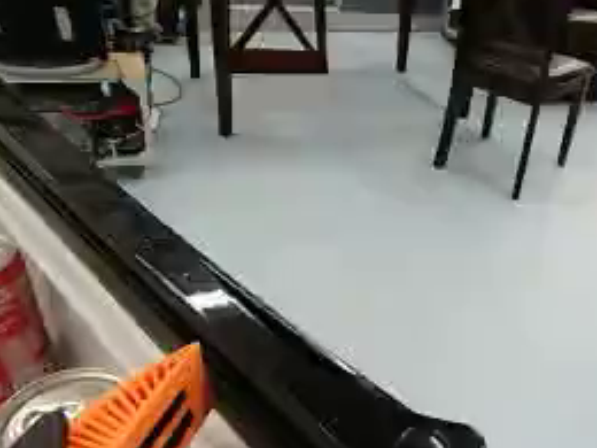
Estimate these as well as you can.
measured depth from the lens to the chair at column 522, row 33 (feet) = 6
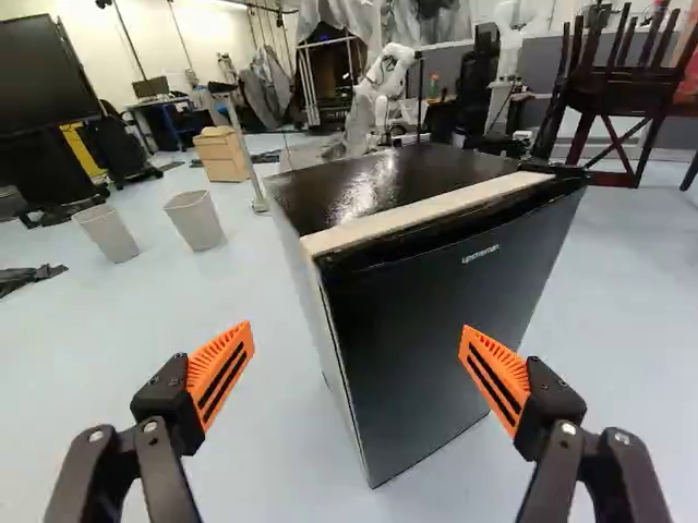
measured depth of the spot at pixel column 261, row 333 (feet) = 4
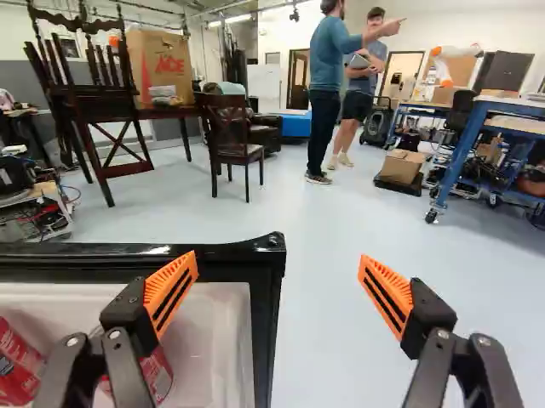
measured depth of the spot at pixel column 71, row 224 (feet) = 4
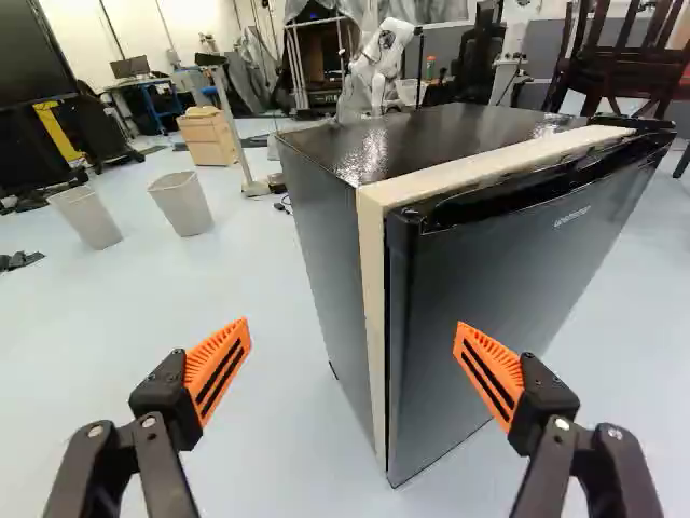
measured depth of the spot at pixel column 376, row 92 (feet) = 7
